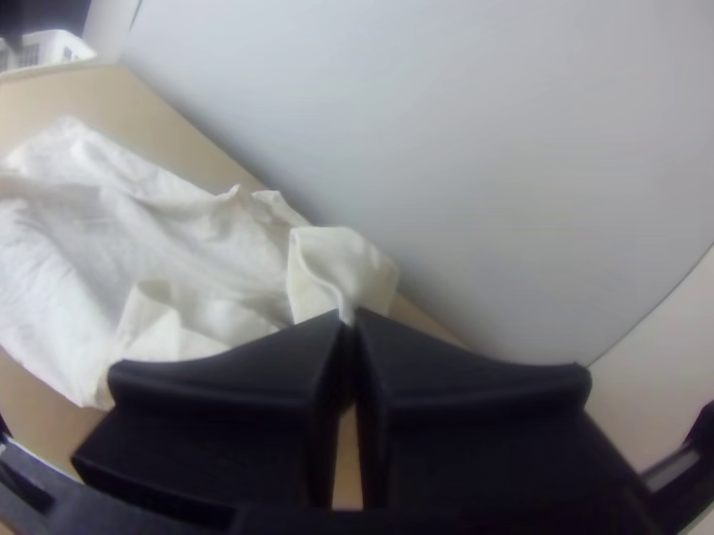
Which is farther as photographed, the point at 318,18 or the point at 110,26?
the point at 110,26

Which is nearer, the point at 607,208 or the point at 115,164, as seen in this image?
the point at 115,164

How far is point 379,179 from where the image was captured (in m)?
0.729

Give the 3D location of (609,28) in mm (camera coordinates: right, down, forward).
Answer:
(483, -427, 382)

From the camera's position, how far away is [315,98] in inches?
27.44

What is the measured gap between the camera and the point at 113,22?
855 mm

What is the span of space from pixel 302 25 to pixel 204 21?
0.352m

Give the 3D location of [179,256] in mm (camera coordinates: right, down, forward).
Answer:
(-235, -10, 411)

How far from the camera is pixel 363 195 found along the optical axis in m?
0.761

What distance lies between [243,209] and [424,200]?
39.6 centimetres

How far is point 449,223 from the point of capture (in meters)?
0.710

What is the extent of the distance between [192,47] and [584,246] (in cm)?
114.9

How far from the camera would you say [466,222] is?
69.5cm

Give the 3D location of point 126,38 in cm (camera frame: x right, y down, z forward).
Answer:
(-89.5, -84.7, 85.4)

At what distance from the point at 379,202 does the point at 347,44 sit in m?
0.363

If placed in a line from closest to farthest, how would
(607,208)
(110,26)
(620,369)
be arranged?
(607,208)
(620,369)
(110,26)

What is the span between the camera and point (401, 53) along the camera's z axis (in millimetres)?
581

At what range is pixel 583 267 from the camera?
0.629m

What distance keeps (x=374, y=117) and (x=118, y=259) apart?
55.7 centimetres

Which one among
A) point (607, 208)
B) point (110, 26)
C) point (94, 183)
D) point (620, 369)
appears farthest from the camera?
point (110, 26)

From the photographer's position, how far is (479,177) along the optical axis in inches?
25.23

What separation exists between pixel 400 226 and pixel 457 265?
15.7 centimetres
